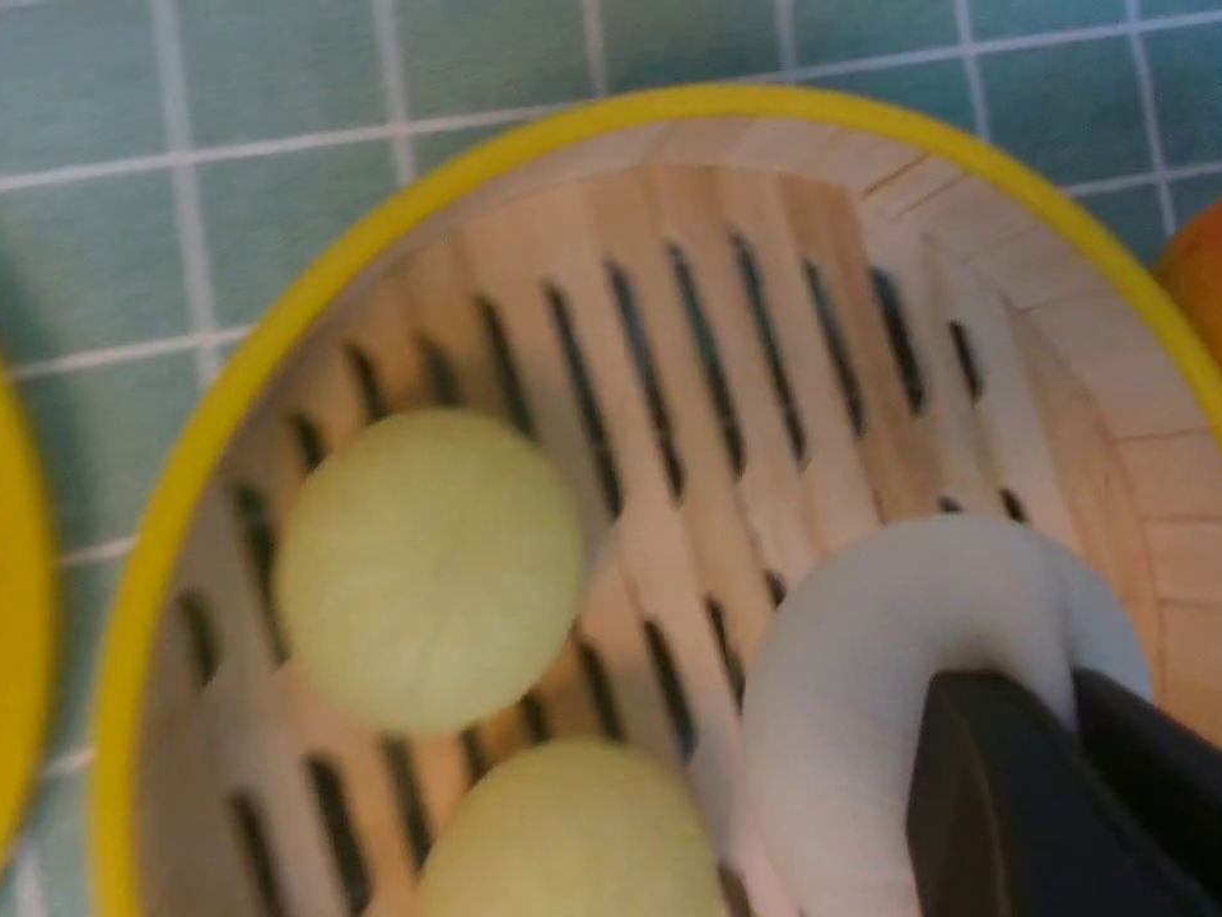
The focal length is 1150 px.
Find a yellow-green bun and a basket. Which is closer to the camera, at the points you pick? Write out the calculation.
Yellow-green bun: at (429, 564), depth ≈ 19.1 cm
Basket: at (814, 335), depth ≈ 24.0 cm
Comparison: 19.1 < 24.0
Closer to the camera: yellow-green bun
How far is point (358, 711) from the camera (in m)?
0.191
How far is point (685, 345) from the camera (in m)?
0.238
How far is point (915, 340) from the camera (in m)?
0.249
